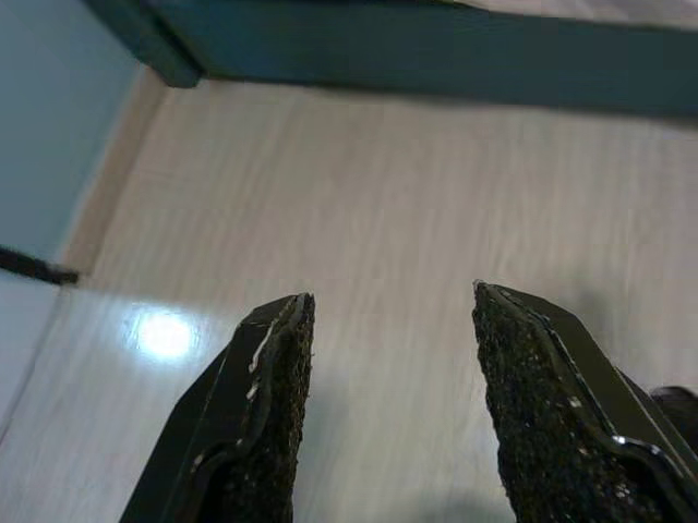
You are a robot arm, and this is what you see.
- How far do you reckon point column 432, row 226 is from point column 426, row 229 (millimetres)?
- 10 mm
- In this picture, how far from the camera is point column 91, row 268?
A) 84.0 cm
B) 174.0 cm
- A
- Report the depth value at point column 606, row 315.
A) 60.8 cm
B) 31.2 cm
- A
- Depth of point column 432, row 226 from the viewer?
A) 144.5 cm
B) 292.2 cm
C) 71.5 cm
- C
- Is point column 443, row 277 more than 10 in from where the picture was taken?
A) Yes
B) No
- A
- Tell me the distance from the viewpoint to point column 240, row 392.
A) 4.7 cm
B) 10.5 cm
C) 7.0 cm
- C
